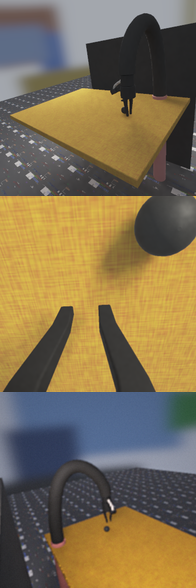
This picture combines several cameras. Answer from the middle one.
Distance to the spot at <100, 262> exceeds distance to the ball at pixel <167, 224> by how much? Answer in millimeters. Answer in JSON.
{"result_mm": 50}

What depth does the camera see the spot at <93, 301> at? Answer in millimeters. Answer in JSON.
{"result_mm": 153}

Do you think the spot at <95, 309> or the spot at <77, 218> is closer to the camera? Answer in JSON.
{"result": "spot at <77, 218>"}

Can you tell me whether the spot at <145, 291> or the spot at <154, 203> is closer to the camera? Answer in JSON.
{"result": "spot at <154, 203>"}

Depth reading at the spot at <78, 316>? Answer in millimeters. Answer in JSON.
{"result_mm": 162}

